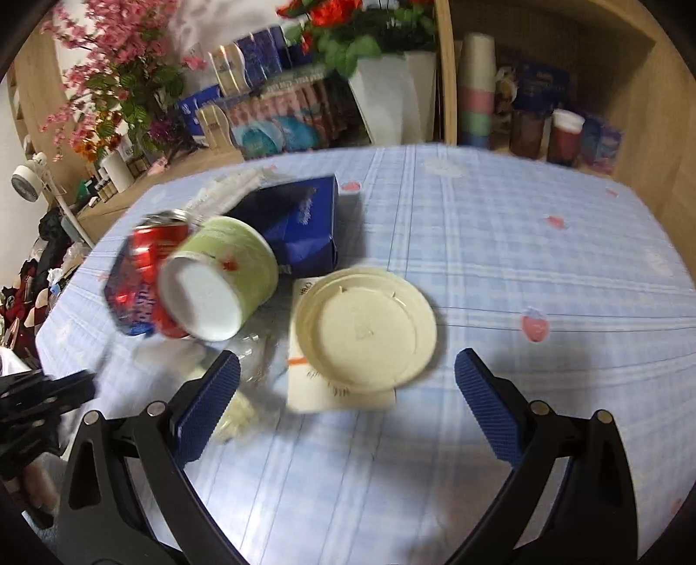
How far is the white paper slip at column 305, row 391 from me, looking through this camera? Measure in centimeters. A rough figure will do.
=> 16 centimeters.
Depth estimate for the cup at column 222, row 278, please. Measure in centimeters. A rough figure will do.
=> 16 centimeters.
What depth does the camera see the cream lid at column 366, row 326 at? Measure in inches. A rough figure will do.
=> 7 inches.
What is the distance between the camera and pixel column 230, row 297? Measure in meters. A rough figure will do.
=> 0.16 meters.
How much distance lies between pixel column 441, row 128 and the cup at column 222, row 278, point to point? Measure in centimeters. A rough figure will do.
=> 47 centimeters.
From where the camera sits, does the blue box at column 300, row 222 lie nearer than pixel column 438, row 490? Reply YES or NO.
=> NO.
